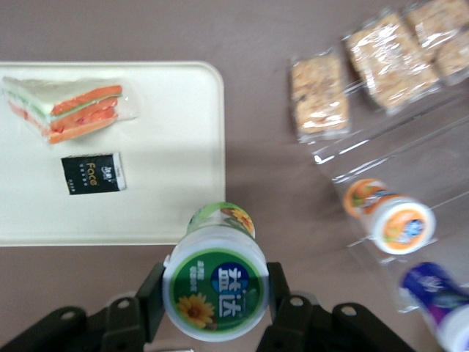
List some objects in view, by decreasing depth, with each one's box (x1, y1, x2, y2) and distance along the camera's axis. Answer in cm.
1. clear plastic tray: [313, 84, 469, 312], 41.8 cm
2. white tray: [0, 62, 225, 246], 41.4 cm
3. small black box: [62, 153, 126, 195], 38.8 cm
4. wrapped cracker: [291, 51, 349, 142], 34.9 cm
5. wrapped sandwich: [3, 77, 122, 144], 30.4 cm
6. orange and white bottle: [343, 179, 436, 254], 26.2 cm

